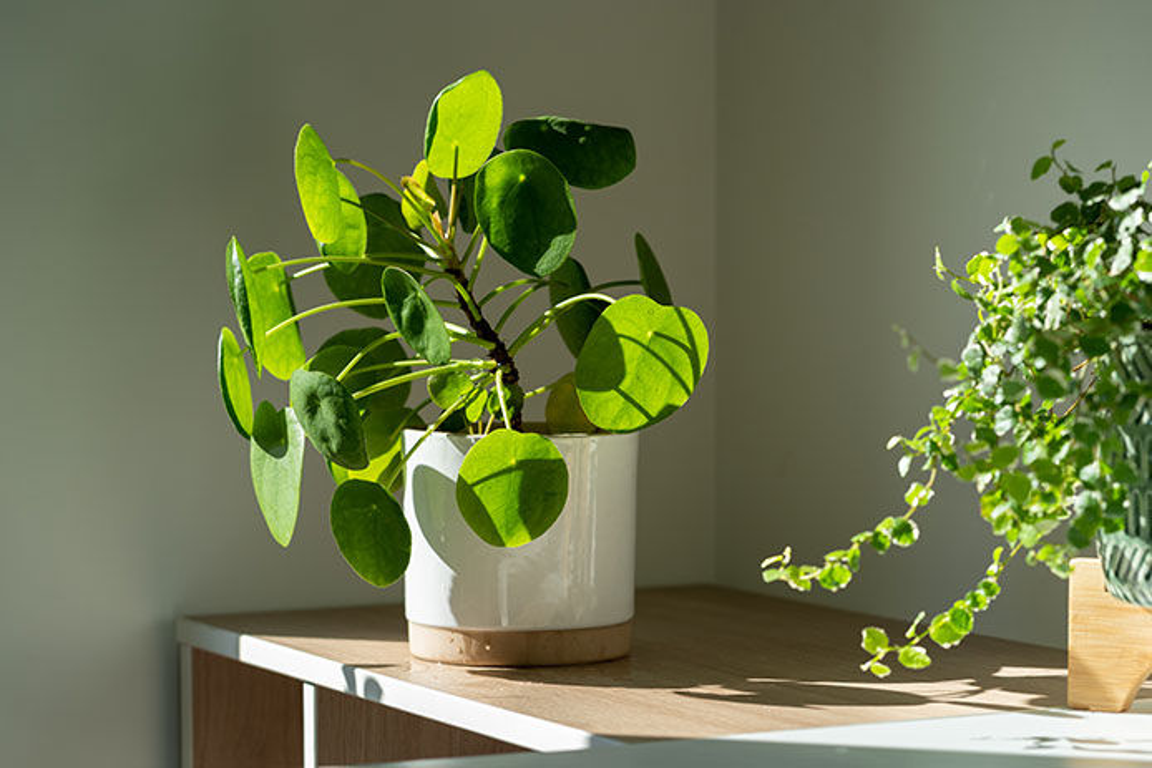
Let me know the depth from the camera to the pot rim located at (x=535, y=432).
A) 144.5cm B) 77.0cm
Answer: A) 144.5cm
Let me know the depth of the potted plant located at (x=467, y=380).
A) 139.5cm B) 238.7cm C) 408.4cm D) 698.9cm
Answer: A) 139.5cm
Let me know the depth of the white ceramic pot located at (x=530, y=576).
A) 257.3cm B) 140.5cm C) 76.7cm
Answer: B) 140.5cm
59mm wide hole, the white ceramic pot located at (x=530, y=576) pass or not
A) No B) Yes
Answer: A) No
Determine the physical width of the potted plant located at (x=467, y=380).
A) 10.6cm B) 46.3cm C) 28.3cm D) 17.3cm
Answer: C) 28.3cm
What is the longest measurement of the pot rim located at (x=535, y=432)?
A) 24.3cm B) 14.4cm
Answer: B) 14.4cm
